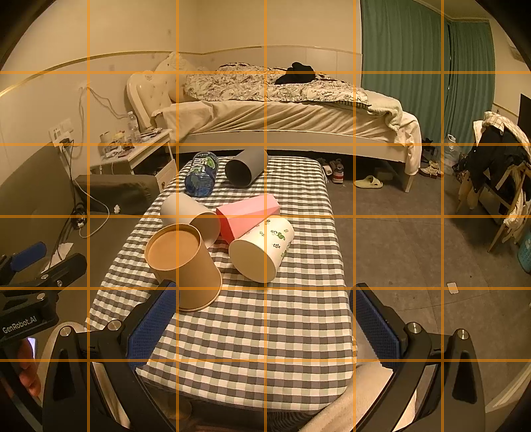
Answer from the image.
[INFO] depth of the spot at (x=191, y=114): 120.3 cm
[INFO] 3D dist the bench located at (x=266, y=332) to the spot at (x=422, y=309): 87.3 cm
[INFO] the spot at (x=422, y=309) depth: 66.0 cm
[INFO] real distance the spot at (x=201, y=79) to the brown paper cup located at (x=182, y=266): 169.6 cm
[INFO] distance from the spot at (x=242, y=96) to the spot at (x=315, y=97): 49.9 cm
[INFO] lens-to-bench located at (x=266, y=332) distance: 22.0 cm
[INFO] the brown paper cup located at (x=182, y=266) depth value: 19.8 cm
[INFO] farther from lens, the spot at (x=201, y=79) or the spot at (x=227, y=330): the spot at (x=201, y=79)
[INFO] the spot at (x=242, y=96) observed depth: 121.0 cm
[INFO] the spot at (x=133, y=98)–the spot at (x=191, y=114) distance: 47.8 cm
